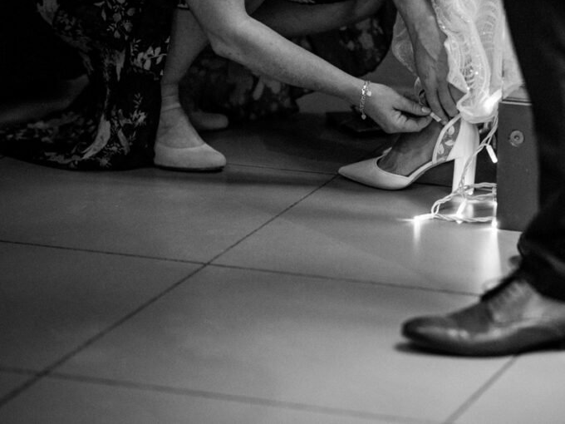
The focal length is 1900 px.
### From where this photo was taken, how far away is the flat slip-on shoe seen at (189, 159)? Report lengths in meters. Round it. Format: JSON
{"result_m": 3.3}

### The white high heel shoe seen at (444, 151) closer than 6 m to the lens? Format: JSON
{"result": true}

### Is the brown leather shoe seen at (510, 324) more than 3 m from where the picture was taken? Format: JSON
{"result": false}

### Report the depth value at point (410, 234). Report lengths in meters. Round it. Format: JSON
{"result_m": 3.0}

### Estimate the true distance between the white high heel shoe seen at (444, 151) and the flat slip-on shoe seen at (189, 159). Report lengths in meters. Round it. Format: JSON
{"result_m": 0.5}

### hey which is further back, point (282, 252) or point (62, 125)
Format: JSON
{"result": "point (62, 125)"}

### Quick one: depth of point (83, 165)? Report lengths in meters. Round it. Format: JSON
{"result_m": 3.3}

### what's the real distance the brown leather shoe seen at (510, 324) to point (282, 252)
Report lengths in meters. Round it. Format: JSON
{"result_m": 0.5}

